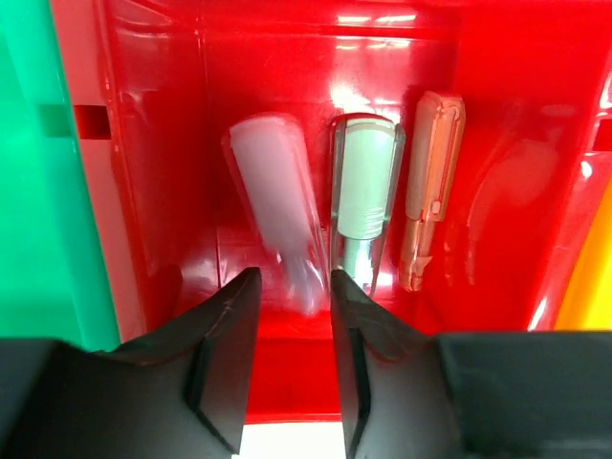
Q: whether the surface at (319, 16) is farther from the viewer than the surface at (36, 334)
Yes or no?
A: no
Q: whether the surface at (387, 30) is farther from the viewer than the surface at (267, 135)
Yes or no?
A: yes
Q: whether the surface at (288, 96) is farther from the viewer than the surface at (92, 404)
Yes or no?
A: yes
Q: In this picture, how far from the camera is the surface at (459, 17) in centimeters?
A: The scene depth at the surface at (459, 17) is 13.2 centimeters.
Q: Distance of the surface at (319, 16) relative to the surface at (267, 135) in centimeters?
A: The Euclidean distance from the surface at (267, 135) to the surface at (319, 16) measures 5.4 centimeters.
